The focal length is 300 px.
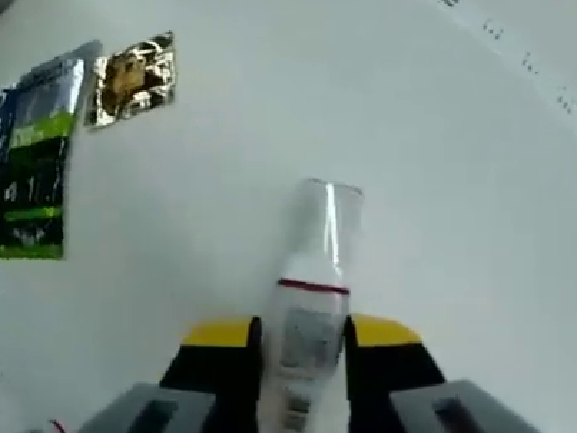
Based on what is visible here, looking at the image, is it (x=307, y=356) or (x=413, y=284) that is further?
(x=413, y=284)

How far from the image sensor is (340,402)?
0.120 metres

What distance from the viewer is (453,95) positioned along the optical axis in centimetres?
14.8

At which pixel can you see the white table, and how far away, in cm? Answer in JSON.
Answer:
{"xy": [451, 217], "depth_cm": 13.5}

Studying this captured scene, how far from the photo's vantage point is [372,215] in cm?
13.6

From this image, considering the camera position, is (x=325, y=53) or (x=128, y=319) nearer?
(x=128, y=319)

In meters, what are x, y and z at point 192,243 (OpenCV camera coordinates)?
(-0.045, 0.013, 0.136)

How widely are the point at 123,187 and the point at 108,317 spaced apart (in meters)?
0.069

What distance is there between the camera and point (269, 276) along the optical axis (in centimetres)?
13.3

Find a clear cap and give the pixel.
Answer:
(317,250)

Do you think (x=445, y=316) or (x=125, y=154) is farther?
(x=125, y=154)

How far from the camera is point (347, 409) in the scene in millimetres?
119

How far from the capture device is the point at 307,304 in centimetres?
10.4

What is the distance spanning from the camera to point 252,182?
0.141 m

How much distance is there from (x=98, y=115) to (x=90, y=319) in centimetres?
11.9

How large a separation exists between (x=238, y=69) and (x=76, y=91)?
0.386 feet

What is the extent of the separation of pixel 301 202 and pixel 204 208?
1.82 inches

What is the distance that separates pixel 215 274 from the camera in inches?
5.24

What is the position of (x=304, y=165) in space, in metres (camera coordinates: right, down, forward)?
(0.007, -0.024, 0.142)
